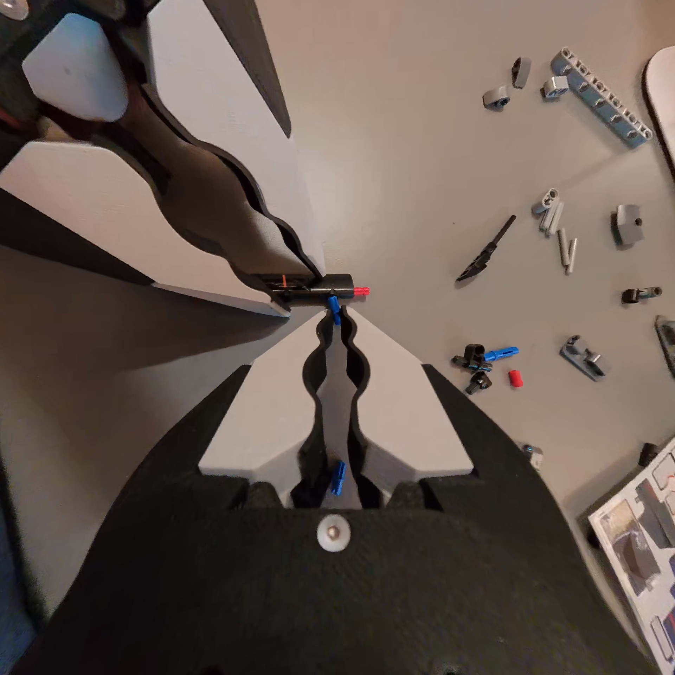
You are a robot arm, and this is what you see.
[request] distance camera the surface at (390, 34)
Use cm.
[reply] 17.2 centimeters
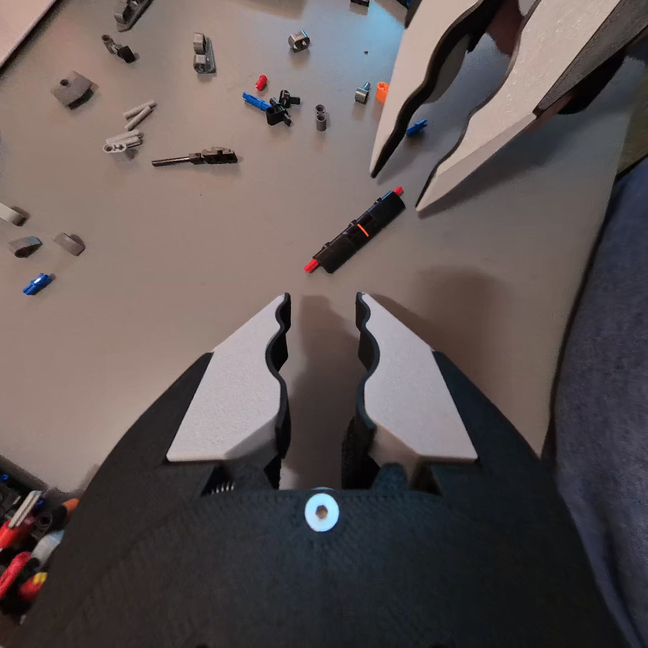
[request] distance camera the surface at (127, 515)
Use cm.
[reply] 5.2 centimeters
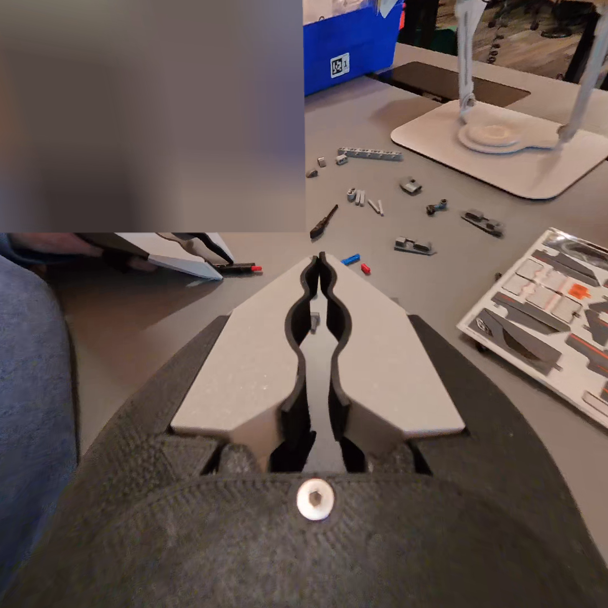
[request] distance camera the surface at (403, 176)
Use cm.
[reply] 36.0 centimeters
